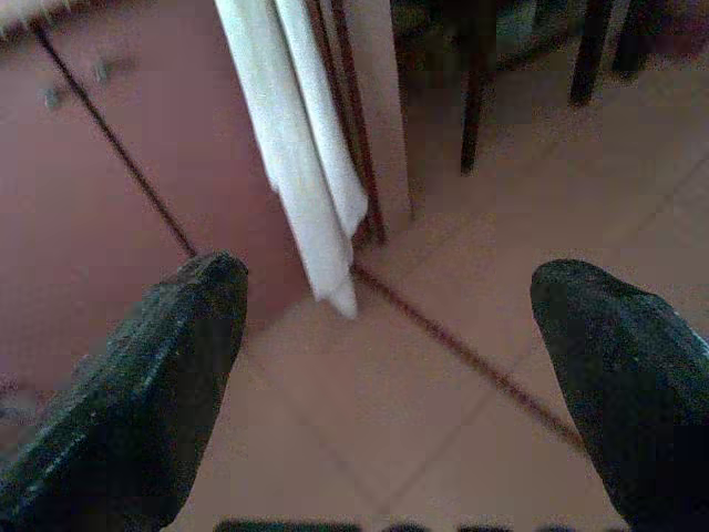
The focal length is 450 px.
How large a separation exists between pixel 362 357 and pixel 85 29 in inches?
27.00

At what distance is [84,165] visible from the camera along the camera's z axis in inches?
21.85

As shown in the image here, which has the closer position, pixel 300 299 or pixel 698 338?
pixel 698 338

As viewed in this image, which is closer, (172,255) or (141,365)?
(141,365)

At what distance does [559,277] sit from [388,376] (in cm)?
80.3

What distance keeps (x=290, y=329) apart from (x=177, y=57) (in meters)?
0.59

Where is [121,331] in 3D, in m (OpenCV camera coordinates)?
(-0.036, 0.011, 0.068)

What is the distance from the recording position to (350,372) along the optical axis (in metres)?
0.88

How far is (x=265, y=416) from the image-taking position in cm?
86.6

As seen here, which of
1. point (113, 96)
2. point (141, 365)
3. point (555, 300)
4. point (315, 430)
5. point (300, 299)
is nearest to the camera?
point (141, 365)

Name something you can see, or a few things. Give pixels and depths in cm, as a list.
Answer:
- towel (299, 166): 65.3 cm

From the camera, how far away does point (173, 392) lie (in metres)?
0.07

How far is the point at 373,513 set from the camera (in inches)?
29.19

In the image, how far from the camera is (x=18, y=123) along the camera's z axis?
0.48 meters

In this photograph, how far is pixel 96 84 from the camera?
20.29 inches

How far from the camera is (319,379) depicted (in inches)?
35.00

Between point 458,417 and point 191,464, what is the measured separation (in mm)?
799

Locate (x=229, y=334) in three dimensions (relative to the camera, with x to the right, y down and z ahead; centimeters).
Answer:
(-2.5, 1.5, 8.9)
